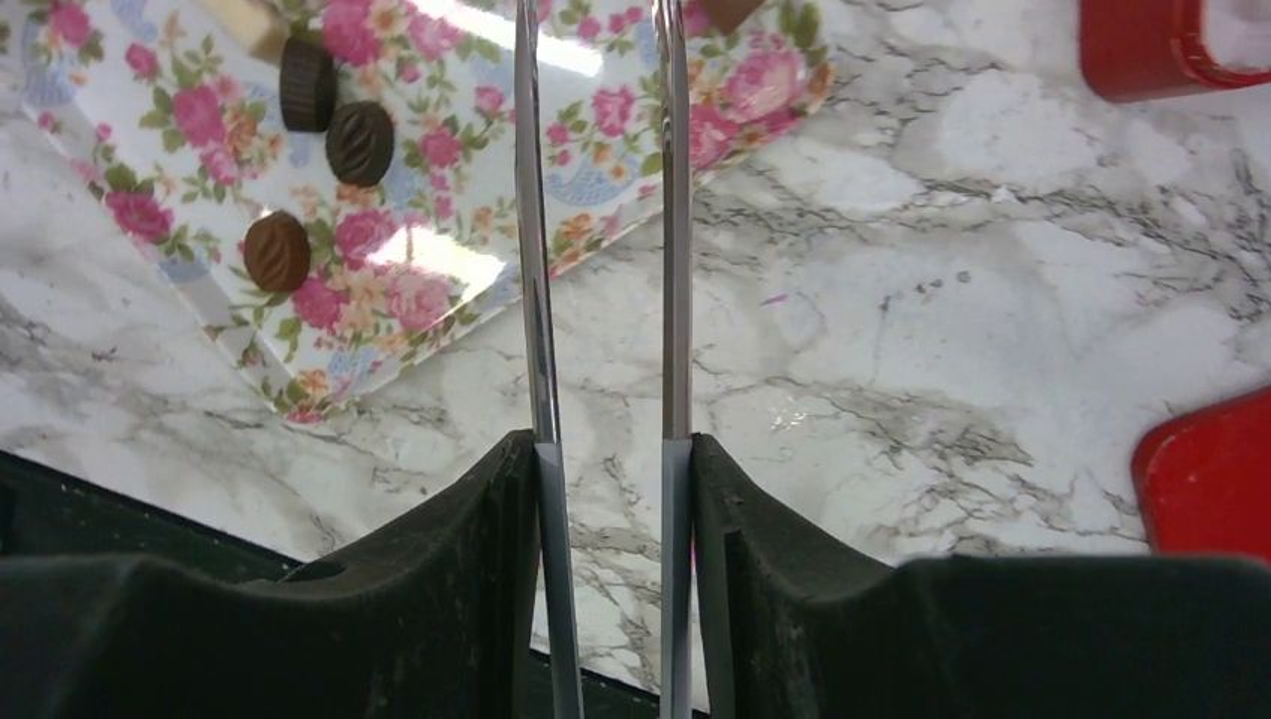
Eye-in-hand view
If this photo were mirrored side-to-side, on which side of centre would the flowered tray at x=147, y=96 be: left or right?
right
To move the flowered tray at x=147, y=96 closer to the middle of the picture, which way would it have to go, left or right?
right
